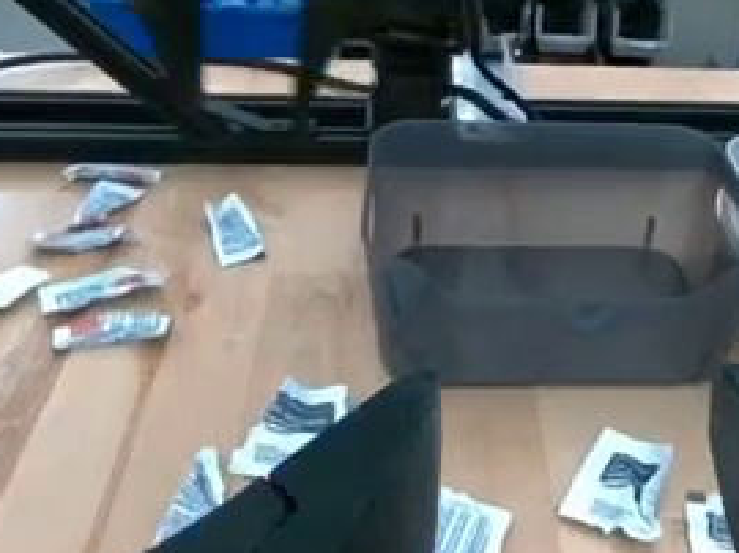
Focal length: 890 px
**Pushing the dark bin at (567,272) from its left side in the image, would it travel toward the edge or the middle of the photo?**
the edge

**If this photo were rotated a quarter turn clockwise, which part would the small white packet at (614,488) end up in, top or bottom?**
bottom

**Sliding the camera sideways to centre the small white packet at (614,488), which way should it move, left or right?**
right

